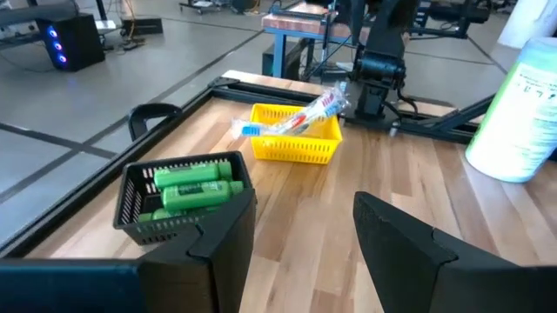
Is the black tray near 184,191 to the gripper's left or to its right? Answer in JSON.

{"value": "left"}

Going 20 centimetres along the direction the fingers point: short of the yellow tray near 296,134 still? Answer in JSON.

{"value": true}

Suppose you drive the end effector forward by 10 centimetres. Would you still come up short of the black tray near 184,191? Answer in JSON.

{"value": true}

